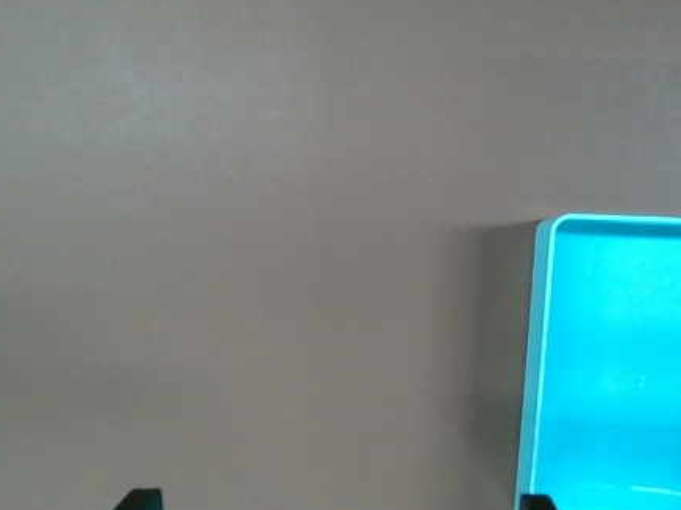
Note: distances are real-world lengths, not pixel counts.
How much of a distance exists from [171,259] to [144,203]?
57 mm

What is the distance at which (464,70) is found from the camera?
531 mm

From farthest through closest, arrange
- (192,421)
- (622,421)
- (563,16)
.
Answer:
1. (192,421)
2. (622,421)
3. (563,16)

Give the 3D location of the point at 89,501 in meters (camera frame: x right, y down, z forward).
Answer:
(-0.259, 0.256, 0.630)

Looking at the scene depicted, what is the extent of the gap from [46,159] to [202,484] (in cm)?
34.9

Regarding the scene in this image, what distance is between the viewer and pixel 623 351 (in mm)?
542

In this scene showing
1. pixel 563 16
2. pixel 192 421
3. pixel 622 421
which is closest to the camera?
pixel 563 16

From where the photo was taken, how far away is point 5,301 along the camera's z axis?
2.003ft

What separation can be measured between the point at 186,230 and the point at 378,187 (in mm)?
184

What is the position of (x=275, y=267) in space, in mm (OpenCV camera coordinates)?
(-60, 12, 574)

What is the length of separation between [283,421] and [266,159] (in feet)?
0.832

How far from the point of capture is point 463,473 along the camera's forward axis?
1.903 ft

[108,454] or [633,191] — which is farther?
[108,454]

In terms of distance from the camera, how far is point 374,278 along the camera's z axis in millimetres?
565

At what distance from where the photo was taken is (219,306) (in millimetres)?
586

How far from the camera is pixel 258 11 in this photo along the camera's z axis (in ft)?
1.791

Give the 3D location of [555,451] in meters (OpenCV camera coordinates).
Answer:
(0.208, 0.190, 0.561)

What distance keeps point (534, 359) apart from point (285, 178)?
274 millimetres

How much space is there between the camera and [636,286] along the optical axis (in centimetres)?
53.4

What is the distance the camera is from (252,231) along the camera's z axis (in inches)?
22.54

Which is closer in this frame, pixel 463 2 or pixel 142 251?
pixel 463 2

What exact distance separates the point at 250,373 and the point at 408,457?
17.6 cm
